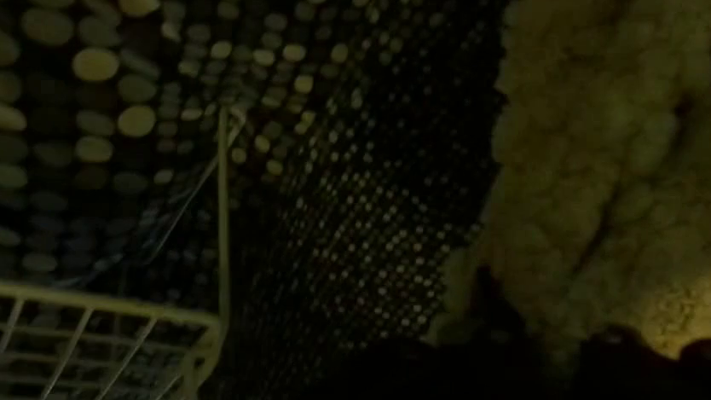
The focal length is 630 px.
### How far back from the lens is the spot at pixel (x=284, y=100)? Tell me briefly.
The spot at pixel (x=284, y=100) sits about 38.3 cm away.

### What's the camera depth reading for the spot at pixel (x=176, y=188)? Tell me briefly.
Approximately 43.1 cm.

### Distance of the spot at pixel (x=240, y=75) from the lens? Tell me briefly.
I'd say 36.6 cm.

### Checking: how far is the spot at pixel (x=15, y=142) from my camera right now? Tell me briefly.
Somewhere near 37.8 cm.

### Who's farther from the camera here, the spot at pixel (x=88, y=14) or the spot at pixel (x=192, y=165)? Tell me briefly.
The spot at pixel (x=192, y=165) sits farther back.

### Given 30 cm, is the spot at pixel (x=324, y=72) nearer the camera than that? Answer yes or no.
no

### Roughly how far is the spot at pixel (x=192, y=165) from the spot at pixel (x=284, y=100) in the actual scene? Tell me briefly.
The distance is about 8.2 cm.

